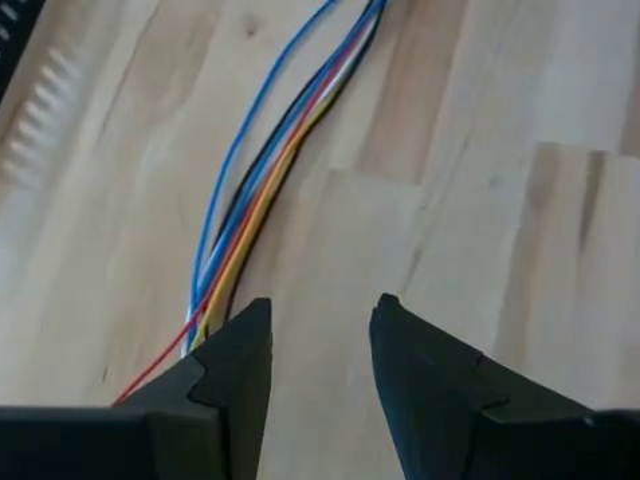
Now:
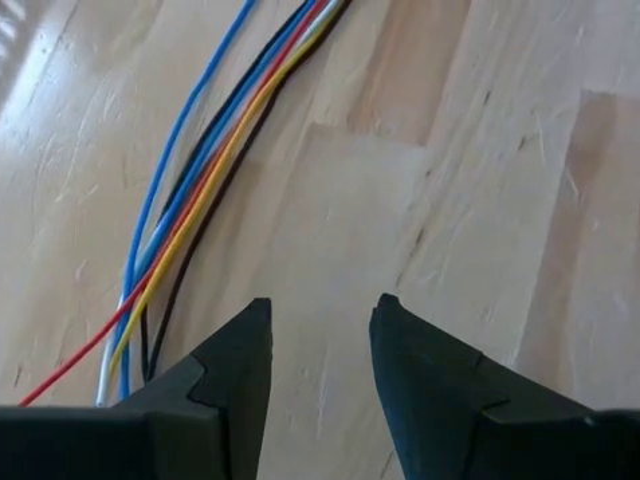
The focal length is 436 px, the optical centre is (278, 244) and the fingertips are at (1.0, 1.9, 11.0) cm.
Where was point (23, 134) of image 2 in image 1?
[89, 180]
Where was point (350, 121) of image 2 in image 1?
[361, 166]
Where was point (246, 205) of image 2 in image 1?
[282, 235]
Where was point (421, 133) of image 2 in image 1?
[417, 174]
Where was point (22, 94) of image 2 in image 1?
[84, 147]
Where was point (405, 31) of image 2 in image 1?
[400, 94]
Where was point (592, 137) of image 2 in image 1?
[543, 178]
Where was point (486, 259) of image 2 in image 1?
[467, 275]
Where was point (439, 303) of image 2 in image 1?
[432, 310]
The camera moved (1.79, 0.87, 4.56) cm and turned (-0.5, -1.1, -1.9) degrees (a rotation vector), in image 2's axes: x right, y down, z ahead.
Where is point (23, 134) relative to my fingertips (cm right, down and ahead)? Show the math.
In image 1: (89, 180)
Lens distortion: small
With the camera's turn undone = (89, 180) rotated by (0.5, 1.1, 1.9) degrees = (101, 171)
Parallax in x = 101 - 23 = 78 px
Pixels from centre = 101 - 278 = -177 px
Depth = (focal length * move right - pixels from centre * move ahead) / parallax = (436 * 1.79 - (-177) * 4.56) / 78 = (780.44 - (-807.12)) / 78 = 1587.56 / 78 = 20.4 cm
Right of the camera = (x - centre x) * depth / focal length = (23 - 278) * 20.4 / 436 = -11.9 cm
Down from the camera = (y - centre y) * depth / focal length = (134 - 244) * 20.4 / 436 = -5.1 cm
Offset = (right, down, depth) - fingertips = (-11.9, -5.1, 20.4) - (1.0, 1.9, 11.0) = (-12.9, -7.0, 9.4) cm
If I closed now, would that point be between the fingertips? no
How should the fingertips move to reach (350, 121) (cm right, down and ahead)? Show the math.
In image 1: (361, 166)
Lens distortion: small
With the camera's turn undone = (361, 166) rotated by (0.5, 1.1, 1.9) degrees = (372, 165)
Parallax in y = 165 - 121 = 44 px
Pixels from centre = 165 - 244 = -79 px
Depth = (focal length * move down - pixels from centre * move ahead) / parallax = (436 * 0.87 - (-79) * 4.56) / 44 = (379.32 - (-360.24)) / 44 = 739.56 / 44 = 16.8 cm
Right of the camera = (x - centre x) * depth / focal length = (350 - 278) * 16.8 / 436 = 2.8 cm
Down from the camera = (y - centre y) * depth / focal length = (121 - 244) * 16.8 / 436 = -4.7 cm
Offset = (right, down, depth) - fingertips = (2.8, -4.7, 16.8) - (1.0, 1.9, 11.0) = (1.8, -6.6, 5.8) cm
If I closed now, would that point be between the fingertips? no
